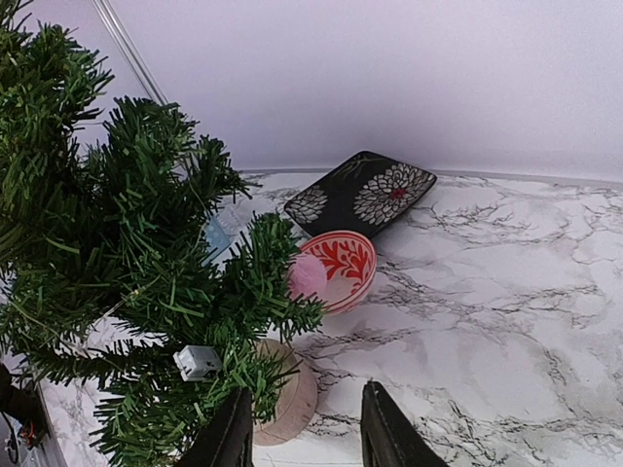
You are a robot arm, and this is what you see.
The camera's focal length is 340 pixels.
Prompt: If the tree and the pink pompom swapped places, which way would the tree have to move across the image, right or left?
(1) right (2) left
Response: (1) right

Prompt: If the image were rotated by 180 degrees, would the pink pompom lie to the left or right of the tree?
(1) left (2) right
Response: (1) left

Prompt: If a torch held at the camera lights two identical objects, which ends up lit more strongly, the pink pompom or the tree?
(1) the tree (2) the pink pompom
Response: (1) the tree

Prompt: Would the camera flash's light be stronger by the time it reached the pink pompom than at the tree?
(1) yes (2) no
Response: (2) no

